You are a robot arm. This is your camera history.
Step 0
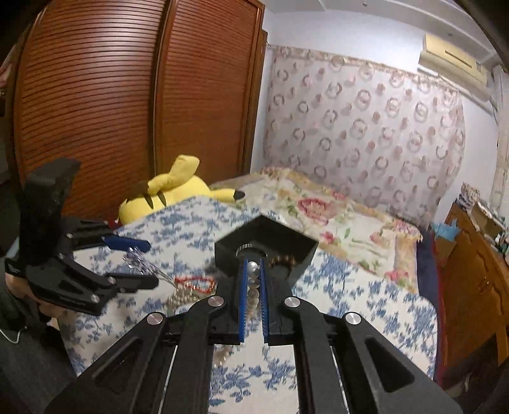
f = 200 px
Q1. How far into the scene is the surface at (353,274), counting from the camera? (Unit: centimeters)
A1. Approx. 33.4 cm

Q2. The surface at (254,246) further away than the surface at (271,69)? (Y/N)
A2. N

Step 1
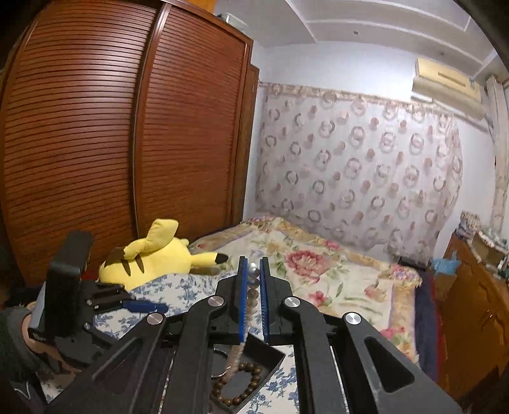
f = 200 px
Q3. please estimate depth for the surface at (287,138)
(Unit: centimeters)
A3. Approx. 204.7 cm

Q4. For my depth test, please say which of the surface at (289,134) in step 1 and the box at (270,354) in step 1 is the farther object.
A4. The surface at (289,134) in step 1

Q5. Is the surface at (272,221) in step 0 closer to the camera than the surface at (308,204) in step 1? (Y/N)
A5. Y

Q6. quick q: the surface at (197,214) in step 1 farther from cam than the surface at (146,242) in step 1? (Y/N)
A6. Y

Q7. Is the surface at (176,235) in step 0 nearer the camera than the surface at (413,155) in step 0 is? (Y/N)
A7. Y

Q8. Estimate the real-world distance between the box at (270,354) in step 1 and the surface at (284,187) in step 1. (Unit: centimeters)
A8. Approx. 205.1 cm

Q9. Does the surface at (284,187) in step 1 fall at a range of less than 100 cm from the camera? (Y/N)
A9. N

